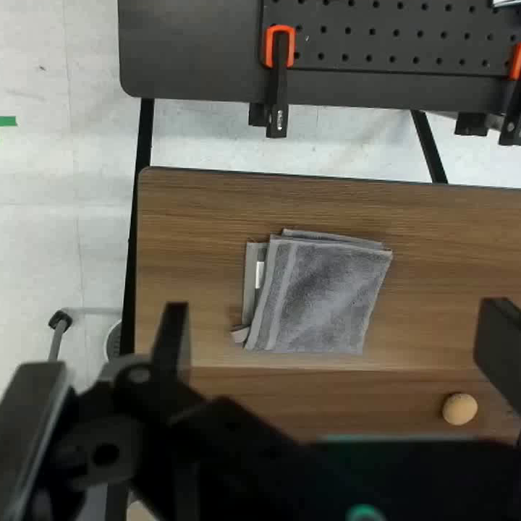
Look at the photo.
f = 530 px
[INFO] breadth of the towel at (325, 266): 159 mm
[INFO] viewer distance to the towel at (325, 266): 708 mm
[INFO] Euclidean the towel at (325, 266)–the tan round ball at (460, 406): 312 mm
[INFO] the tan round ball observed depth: 793 mm
